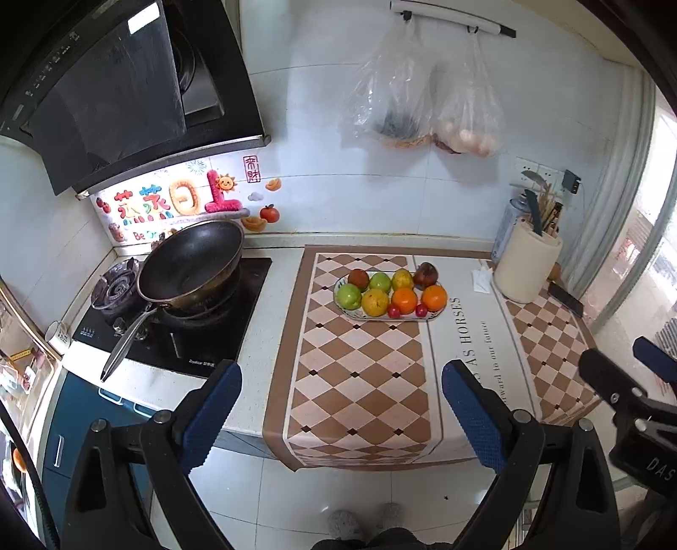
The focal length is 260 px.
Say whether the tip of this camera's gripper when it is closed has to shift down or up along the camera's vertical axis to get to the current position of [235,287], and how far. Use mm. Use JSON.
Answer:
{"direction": "up", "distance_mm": 34}

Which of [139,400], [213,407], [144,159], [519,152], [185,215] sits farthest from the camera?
[185,215]

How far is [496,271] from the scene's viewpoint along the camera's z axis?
662 millimetres

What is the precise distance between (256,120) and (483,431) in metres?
0.606

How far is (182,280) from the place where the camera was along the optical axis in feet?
2.024

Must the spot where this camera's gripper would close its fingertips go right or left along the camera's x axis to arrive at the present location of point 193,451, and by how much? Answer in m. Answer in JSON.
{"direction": "left", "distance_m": 0.050}

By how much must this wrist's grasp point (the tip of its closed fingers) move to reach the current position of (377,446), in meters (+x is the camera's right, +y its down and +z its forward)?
(0.068, 0.257, 0.276)

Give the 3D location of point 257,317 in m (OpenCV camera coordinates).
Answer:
(-0.204, 0.074, 0.608)

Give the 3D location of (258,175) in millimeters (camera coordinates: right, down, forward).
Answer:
(-226, -309, 646)

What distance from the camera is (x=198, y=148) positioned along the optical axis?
19.18 inches

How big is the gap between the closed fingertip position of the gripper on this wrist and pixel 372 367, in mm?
406

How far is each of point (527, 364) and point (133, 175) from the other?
1.146 metres

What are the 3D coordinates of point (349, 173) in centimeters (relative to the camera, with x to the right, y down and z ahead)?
(2.4, -30.1, 63.9)

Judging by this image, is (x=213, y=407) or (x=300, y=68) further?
(x=300, y=68)

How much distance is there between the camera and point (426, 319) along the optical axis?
579 millimetres

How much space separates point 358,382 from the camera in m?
0.487

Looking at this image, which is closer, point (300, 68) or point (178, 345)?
point (300, 68)

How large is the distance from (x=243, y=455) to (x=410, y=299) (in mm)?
1087

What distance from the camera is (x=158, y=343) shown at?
53.9cm

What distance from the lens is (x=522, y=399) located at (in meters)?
0.420

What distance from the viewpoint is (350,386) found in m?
0.481

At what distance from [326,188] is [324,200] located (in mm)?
40

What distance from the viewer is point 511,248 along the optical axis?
0.578m

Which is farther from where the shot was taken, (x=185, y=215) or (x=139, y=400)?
(x=185, y=215)

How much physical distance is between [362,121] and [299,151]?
0.766ft

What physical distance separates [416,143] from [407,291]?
35.3 cm

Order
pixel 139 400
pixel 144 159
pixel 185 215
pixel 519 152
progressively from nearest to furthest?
1. pixel 139 400
2. pixel 144 159
3. pixel 519 152
4. pixel 185 215
